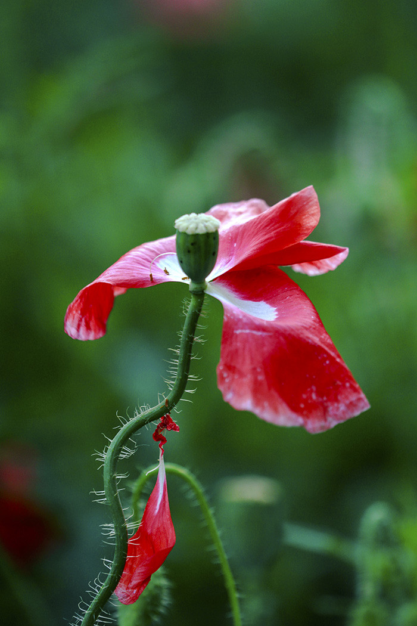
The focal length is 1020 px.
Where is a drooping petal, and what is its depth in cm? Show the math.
Position in the image: (280, 354)
Endpoints: (226, 274), (330, 427)
Size in pixels = sqrt((330 - 226)^2 + (427 - 274)^2) = 185 px
Physical size ≈ 4.2 cm
Depth = focal length * physical size / size in pixels = 1020 * 4.2 / 185 = 23.2 cm
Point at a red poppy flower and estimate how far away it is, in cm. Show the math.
Position in the image: (255, 312)
Endpoints: (152, 241), (367, 404)
Size in pixels = sqrt((367 - 152)^2 + (404 - 241)^2) = 270 px
Physical size ≈ 6.4 cm
Depth = focal length * physical size / size in pixels = 1020 * 6.4 / 270 = 24.2 cm
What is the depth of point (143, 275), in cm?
25.1
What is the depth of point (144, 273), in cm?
25.4
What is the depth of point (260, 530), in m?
0.34
